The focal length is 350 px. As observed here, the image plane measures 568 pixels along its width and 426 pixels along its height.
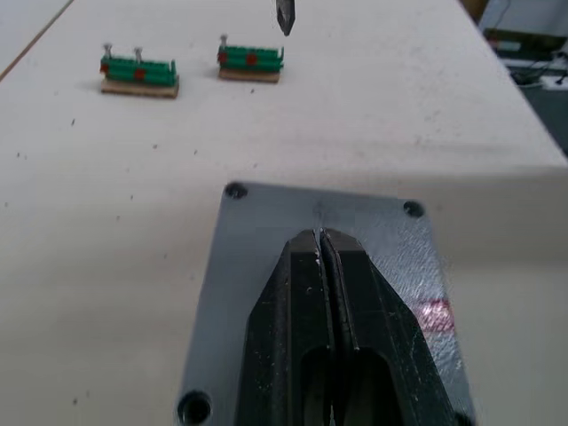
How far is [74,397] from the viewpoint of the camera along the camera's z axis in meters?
0.119

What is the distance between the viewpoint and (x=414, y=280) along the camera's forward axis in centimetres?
10.2

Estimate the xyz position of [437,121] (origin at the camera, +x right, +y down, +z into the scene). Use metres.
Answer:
(0.108, -0.063, 0.246)

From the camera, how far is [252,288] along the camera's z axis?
9.4cm

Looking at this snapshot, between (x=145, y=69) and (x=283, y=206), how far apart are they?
165mm

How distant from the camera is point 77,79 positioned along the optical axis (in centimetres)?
23.1

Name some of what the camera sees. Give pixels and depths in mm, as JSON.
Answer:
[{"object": "lid", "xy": [267, 258], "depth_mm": 101}]

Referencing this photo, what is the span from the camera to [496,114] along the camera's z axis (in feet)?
0.858

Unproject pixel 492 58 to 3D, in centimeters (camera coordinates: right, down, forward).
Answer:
(19.3, -14.2, 32.2)

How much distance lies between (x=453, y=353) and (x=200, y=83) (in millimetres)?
222

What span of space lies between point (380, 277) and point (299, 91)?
19.8 centimetres

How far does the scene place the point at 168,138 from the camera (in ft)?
0.672

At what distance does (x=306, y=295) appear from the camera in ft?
0.227

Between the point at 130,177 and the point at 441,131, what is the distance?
0.656 feet

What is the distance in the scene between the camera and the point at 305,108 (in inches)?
9.30

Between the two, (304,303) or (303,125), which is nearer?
(304,303)

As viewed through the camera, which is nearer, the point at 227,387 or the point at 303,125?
the point at 227,387

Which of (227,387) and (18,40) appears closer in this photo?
(227,387)
